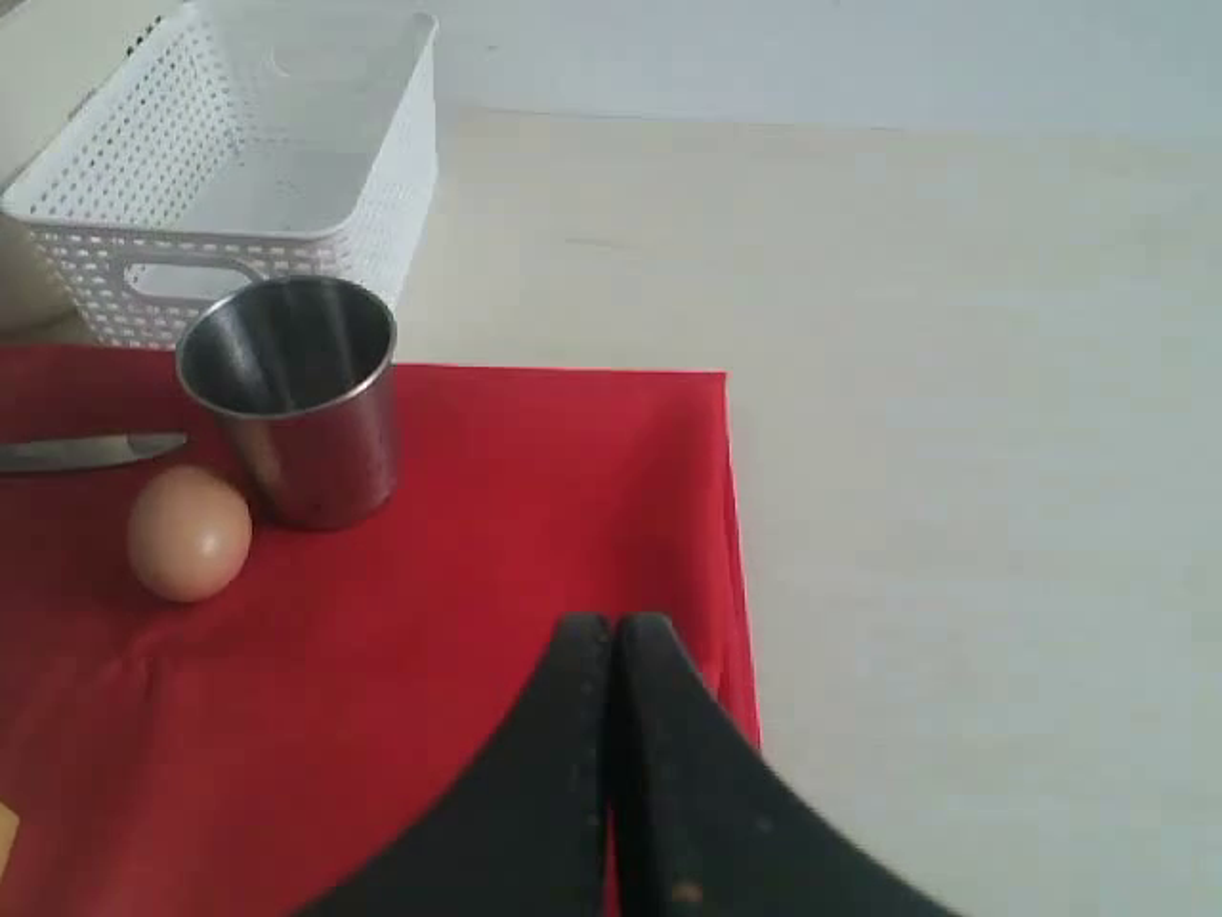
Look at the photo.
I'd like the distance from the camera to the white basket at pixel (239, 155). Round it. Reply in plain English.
The distance between the lens and the white basket at pixel (239, 155) is 57 centimetres.
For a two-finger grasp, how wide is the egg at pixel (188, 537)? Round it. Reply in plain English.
The true width of the egg at pixel (188, 537) is 4 centimetres.
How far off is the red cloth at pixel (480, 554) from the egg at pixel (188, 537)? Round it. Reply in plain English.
Taking depth into account, the egg at pixel (188, 537) and the red cloth at pixel (480, 554) are 11 centimetres apart.
